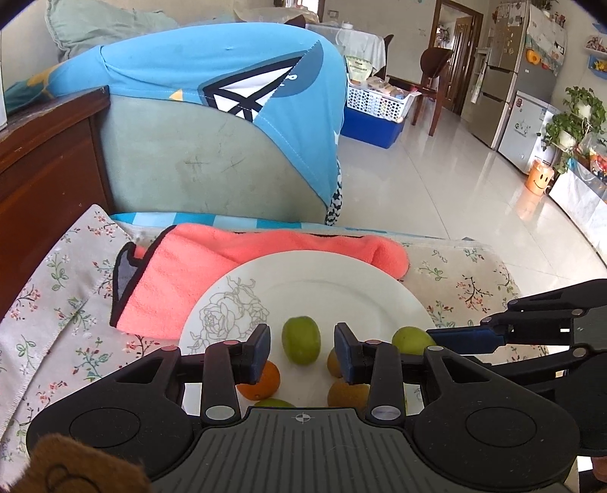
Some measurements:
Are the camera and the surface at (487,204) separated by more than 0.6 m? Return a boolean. True
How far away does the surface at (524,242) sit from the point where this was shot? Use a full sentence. Seen from the camera, the surface at (524,242) lies at a depth of 1.10 m.
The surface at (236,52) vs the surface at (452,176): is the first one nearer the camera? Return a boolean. True
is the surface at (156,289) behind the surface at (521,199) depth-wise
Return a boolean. False
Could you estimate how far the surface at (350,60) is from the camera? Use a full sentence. From the viewpoint of this photo, the surface at (350,60) is 1.31 m away.
